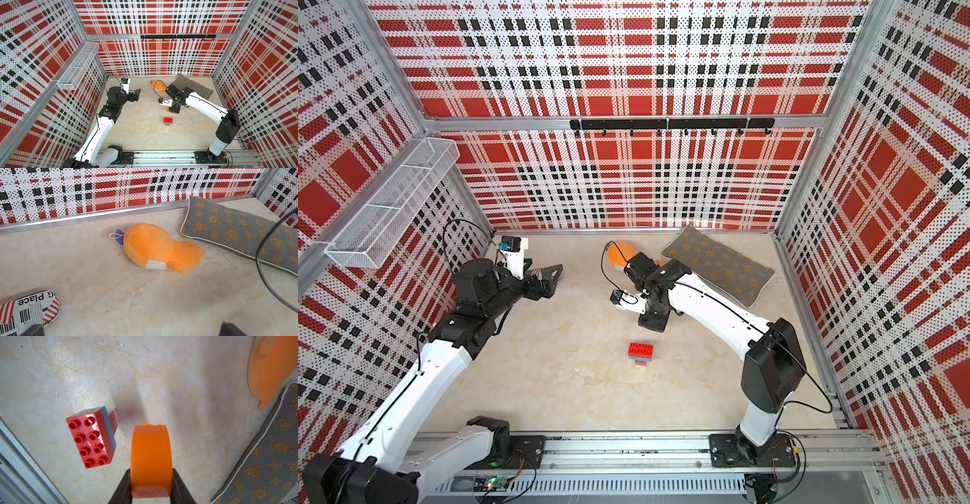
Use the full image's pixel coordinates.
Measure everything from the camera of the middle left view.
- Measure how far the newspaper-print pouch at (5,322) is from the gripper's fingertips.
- Roughly 32.0 cm.
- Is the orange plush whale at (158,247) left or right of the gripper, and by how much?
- Right 6.2 cm.
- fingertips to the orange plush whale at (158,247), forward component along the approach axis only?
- Roughly 28.9 cm.
